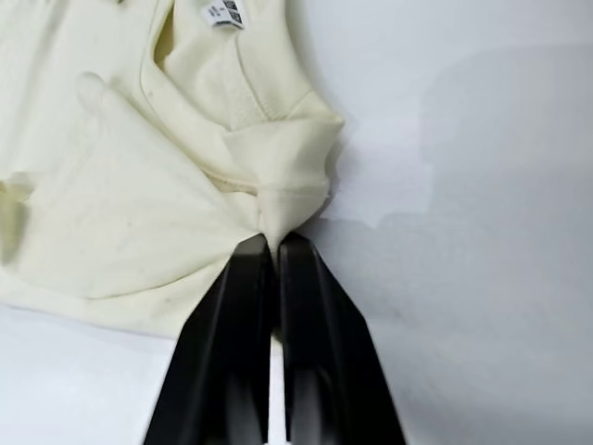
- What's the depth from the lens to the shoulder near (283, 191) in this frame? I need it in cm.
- 8 cm.
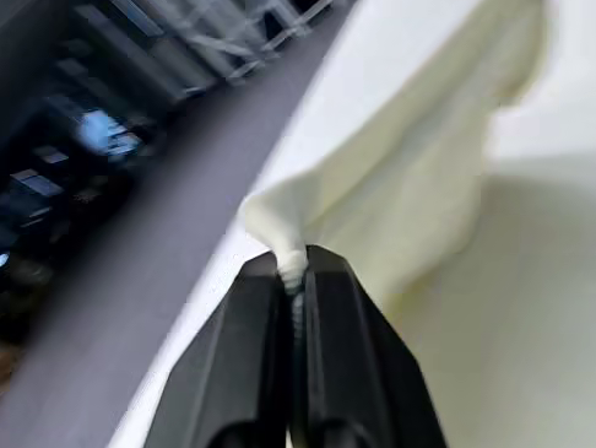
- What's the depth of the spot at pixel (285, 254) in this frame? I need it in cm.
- 8 cm.
